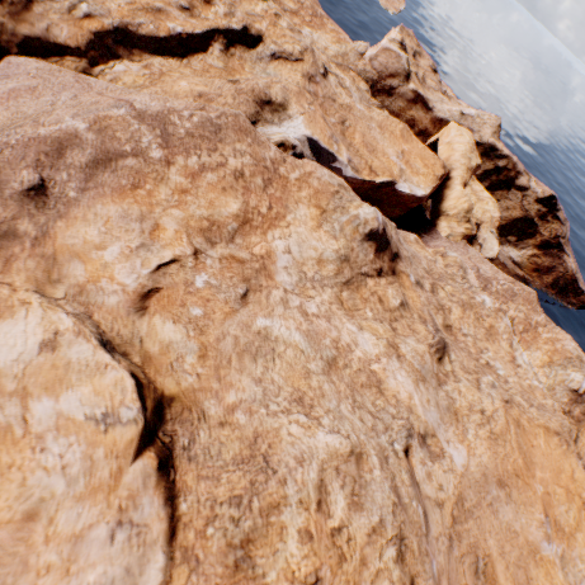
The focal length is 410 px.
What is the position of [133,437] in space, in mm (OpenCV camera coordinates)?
(-5228, 4746, 13423)

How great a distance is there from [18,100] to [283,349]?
1874 centimetres

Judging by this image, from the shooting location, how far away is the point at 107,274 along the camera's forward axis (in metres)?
17.1

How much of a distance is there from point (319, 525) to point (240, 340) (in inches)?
323

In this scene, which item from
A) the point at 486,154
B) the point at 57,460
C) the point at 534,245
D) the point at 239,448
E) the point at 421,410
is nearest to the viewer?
the point at 57,460

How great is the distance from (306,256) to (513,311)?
88.2ft

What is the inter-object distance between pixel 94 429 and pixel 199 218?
11.6m

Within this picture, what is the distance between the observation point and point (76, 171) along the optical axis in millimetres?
17893

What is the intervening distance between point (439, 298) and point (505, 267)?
37172mm

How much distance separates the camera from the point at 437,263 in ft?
116

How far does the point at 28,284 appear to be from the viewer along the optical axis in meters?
14.8

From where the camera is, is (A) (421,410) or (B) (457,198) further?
(B) (457,198)

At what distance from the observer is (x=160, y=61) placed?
29.7 metres

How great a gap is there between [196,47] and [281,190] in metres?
16.1

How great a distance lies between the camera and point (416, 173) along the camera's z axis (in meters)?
42.9

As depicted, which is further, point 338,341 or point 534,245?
point 534,245

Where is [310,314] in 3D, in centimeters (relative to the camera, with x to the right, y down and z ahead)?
(96, 115, 2222)

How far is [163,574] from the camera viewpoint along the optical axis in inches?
486

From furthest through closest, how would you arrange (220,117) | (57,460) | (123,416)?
(220,117), (123,416), (57,460)

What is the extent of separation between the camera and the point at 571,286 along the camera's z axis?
6515 centimetres

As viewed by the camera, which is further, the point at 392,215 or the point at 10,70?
the point at 392,215

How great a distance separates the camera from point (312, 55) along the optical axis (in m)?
39.8

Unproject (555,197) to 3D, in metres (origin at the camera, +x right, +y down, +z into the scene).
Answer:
(38.81, -14.15, 60.35)
